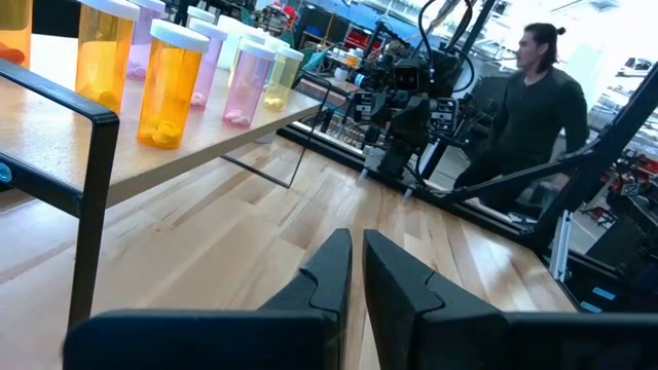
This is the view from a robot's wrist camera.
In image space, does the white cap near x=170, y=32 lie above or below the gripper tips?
Above
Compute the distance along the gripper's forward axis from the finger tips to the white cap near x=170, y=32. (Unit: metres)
0.071 metres
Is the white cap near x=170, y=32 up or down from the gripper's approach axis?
Up
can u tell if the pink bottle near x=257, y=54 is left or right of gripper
Left
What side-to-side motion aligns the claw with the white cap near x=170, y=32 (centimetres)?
Left 8.5 centimetres
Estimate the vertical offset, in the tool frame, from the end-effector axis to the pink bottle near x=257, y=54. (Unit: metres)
Up 0.064 metres
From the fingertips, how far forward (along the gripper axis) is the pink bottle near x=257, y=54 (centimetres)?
15.9 centimetres
